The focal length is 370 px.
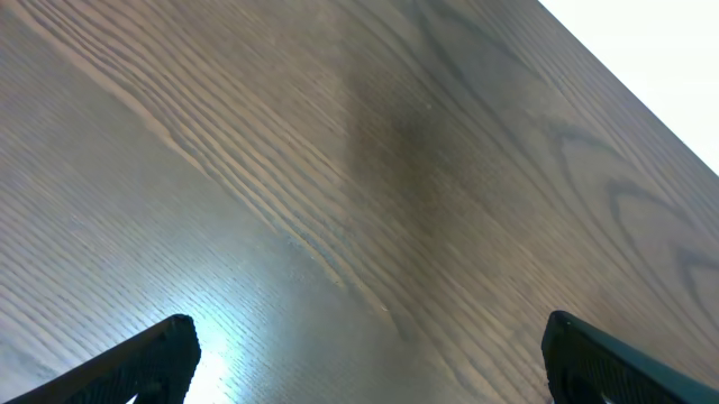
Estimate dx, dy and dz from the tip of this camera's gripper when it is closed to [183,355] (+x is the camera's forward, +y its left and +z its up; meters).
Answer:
(-0.006, 0.043, -0.004)

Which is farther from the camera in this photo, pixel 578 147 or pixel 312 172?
pixel 578 147

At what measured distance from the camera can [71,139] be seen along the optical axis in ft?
0.98

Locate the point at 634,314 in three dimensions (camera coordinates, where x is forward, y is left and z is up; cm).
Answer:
(37.3, -28.1, -11.6)

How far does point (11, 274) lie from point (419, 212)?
0.34 metres

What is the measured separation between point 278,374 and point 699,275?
0.45m

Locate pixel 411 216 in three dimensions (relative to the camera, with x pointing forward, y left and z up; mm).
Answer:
(341, -46, -12)

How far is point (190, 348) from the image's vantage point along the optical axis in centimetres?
9.4

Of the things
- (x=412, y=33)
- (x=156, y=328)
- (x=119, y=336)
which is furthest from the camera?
(x=412, y=33)

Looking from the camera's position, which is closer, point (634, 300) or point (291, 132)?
point (291, 132)

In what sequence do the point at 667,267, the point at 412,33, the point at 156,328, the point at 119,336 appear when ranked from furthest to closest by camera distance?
1. the point at 667,267
2. the point at 412,33
3. the point at 119,336
4. the point at 156,328

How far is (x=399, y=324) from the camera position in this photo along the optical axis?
13.06 inches

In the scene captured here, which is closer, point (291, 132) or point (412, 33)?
point (291, 132)

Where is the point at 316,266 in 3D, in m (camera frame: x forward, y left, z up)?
(0.323, 0.041, -0.056)

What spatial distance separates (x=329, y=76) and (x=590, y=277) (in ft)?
1.07

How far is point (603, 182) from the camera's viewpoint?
378 millimetres

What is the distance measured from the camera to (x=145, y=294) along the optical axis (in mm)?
299

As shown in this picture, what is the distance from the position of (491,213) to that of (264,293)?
22.4 centimetres

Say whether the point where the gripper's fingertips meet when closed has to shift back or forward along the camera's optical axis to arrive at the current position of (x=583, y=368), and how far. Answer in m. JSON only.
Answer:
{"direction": "back", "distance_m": 0.017}

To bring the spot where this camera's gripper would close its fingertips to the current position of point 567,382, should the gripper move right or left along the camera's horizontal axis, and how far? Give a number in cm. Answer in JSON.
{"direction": "right", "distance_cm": 4.9}

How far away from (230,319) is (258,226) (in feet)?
0.27

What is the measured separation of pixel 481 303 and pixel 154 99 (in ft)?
1.14

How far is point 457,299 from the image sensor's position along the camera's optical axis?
34.3 centimetres

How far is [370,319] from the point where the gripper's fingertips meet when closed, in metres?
0.24

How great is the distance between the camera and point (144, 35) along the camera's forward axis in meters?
0.31

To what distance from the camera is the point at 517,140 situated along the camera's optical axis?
1.197 ft

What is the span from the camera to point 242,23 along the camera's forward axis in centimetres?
32.8
